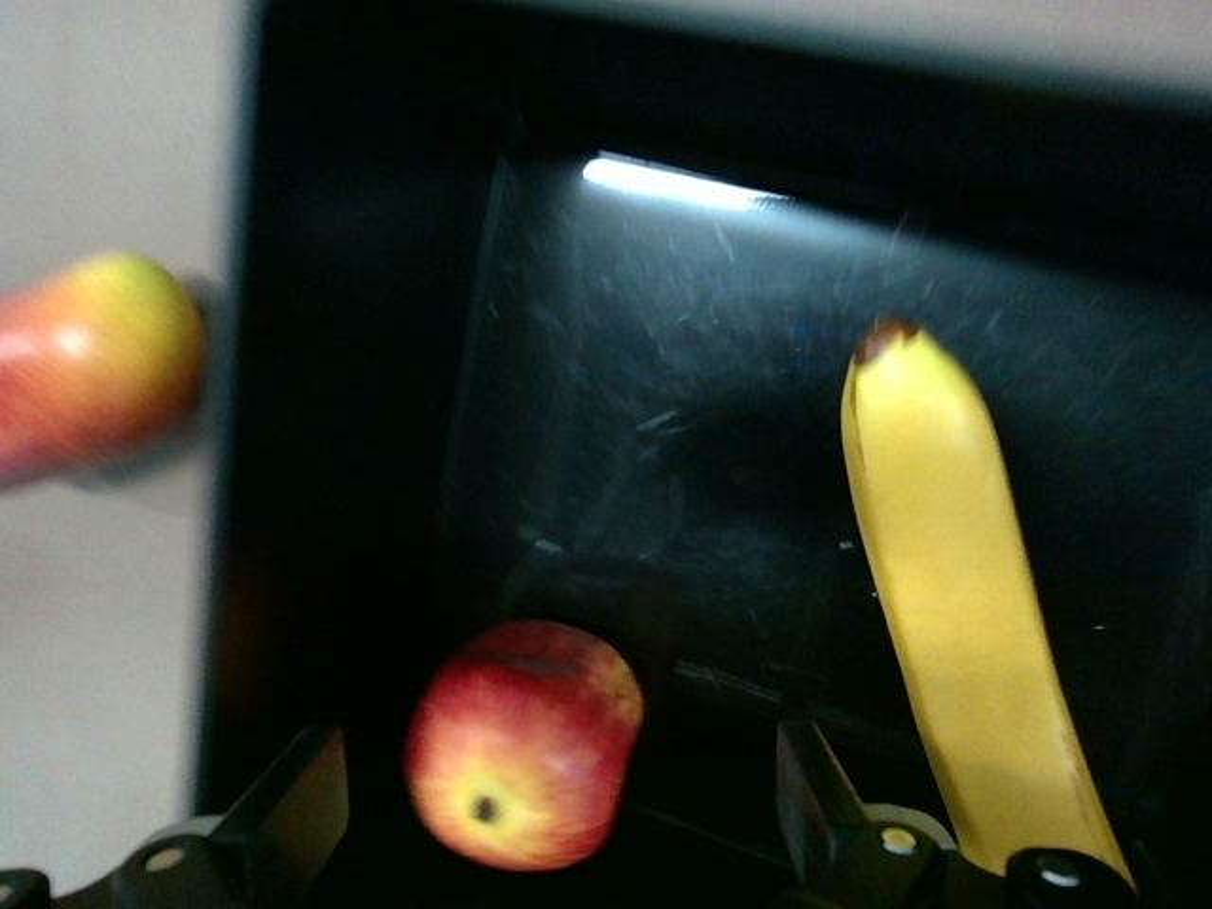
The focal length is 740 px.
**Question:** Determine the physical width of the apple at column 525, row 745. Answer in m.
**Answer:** 0.067

